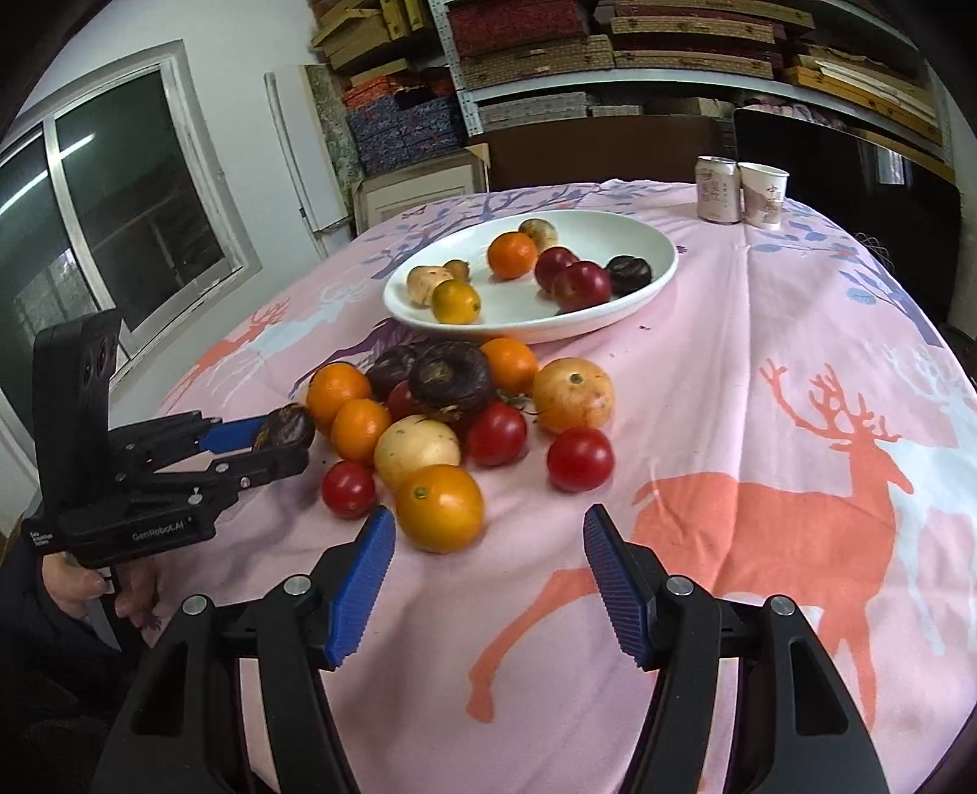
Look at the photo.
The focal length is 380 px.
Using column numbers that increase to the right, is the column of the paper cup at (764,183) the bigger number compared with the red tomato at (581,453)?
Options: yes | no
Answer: yes
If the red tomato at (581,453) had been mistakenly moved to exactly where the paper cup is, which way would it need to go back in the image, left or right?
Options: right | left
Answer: left
